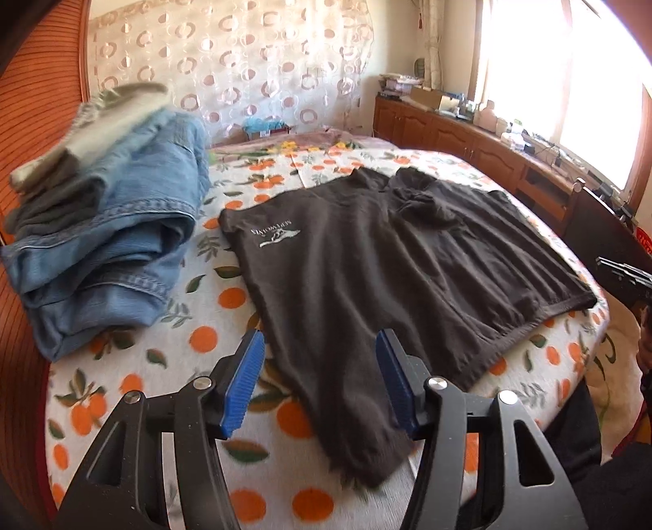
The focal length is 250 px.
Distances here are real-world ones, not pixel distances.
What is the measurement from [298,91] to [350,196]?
1898 mm

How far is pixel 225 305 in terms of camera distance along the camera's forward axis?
17.4 cm

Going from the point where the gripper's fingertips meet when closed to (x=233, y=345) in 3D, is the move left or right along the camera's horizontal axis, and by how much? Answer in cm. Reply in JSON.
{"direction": "left", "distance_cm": 5.6}

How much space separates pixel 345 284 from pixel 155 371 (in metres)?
0.149

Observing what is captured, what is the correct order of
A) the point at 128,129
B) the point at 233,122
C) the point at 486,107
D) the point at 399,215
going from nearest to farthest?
the point at 128,129
the point at 399,215
the point at 486,107
the point at 233,122

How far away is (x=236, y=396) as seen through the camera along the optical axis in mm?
75

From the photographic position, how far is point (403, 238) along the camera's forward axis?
22.3cm

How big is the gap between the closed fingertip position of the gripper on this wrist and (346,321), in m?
0.038

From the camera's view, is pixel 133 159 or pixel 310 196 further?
pixel 310 196

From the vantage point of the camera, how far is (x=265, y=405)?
12.7 cm

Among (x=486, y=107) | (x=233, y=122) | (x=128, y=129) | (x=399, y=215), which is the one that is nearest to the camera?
(x=128, y=129)

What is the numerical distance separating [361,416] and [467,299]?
13.4cm

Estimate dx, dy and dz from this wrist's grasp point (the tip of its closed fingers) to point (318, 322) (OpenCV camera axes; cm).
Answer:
(-0.1, -0.4, 3.2)

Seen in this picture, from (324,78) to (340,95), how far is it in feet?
0.657

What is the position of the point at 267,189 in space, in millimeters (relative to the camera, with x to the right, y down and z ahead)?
(-66, -106, 296)

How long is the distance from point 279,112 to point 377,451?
83.15 inches

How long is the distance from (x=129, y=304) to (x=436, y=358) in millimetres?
206

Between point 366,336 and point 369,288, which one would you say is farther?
point 369,288

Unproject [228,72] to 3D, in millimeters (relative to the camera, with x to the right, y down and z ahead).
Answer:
(-665, -1470, 1307)

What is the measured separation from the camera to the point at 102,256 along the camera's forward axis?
0.115 meters

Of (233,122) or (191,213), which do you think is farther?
(233,122)

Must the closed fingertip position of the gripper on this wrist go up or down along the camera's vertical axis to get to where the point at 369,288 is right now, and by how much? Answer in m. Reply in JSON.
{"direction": "up", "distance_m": 0.025}

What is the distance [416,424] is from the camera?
6.1 centimetres

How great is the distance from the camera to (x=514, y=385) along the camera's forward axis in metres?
0.132

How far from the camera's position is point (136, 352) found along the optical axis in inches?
5.46

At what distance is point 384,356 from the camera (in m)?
0.100

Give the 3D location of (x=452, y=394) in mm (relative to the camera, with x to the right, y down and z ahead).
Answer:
(42, 38, 66)
